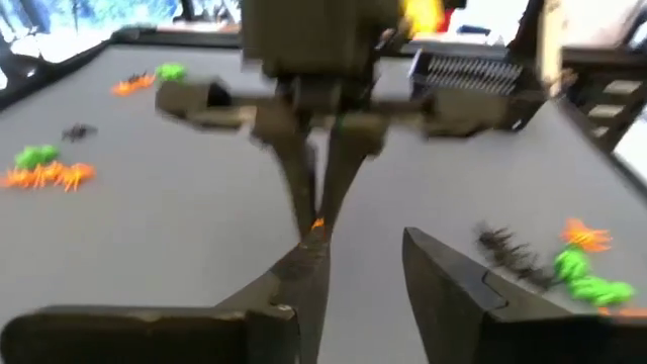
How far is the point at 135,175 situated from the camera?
0.317 metres

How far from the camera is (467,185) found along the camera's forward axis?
313 mm

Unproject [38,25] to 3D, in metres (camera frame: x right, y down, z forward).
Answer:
(-2.606, -1.445, 2.943)

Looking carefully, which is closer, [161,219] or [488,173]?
[161,219]

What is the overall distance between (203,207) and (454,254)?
9.68 inches

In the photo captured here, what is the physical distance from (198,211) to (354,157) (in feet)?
0.553

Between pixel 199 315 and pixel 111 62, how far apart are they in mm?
646

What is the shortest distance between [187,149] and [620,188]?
43.9 cm

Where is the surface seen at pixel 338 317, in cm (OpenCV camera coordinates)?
(0.8, 8.5, 21.0)

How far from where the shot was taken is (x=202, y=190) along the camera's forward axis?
0.302 meters

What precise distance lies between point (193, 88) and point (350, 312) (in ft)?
0.541

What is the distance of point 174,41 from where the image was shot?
592mm

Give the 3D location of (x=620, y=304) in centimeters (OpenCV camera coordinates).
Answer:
(19.8, 8.1, 21.8)

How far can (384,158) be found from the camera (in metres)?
0.344

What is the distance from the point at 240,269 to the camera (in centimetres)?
23.7

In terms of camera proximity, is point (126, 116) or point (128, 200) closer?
point (128, 200)

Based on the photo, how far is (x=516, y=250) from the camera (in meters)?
0.254

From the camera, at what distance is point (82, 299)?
0.216 meters

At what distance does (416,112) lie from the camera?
0.176 meters

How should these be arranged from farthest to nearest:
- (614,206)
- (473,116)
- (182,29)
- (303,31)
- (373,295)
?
(182,29) → (614,206) → (373,295) → (473,116) → (303,31)

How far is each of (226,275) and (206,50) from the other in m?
0.493

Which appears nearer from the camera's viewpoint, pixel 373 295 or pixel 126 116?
pixel 373 295

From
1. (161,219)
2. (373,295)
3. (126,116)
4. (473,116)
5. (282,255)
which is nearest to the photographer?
(473,116)
